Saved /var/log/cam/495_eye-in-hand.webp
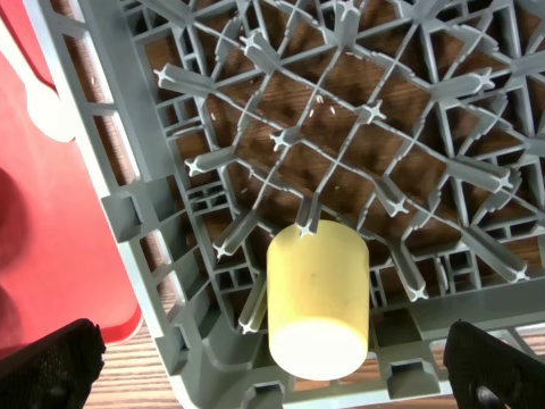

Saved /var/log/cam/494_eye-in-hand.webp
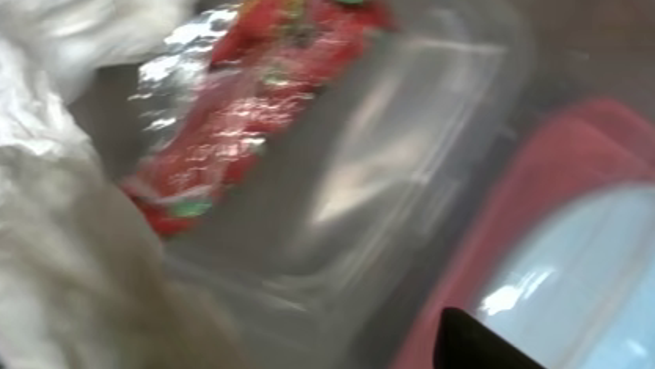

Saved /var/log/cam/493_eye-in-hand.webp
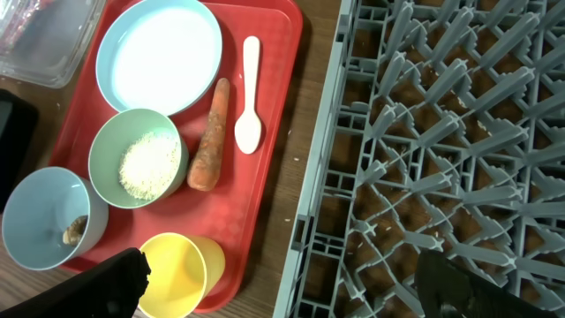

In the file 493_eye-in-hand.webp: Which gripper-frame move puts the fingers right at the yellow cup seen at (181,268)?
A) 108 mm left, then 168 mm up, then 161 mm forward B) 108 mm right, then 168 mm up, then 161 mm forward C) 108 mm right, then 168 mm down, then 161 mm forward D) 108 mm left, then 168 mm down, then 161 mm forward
D

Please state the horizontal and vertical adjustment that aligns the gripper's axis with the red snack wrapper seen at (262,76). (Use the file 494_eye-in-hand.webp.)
1 mm right, then 12 mm up

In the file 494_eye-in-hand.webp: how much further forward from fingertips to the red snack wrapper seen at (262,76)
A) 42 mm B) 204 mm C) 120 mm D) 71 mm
C

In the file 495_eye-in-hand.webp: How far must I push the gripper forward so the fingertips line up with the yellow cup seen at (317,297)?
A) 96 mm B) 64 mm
A

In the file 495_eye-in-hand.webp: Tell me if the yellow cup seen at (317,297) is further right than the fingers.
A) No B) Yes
B

